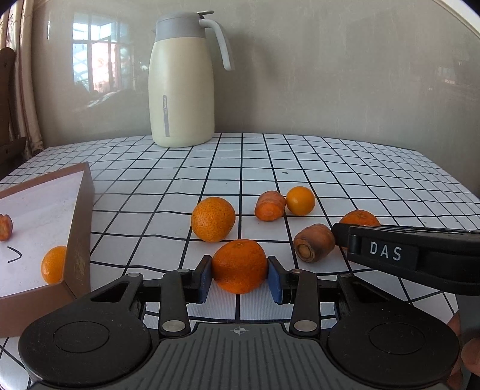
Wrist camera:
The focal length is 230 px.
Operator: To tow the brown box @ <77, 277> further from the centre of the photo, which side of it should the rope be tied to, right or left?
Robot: left
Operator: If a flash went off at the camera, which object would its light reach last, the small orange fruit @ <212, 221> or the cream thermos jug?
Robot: the cream thermos jug
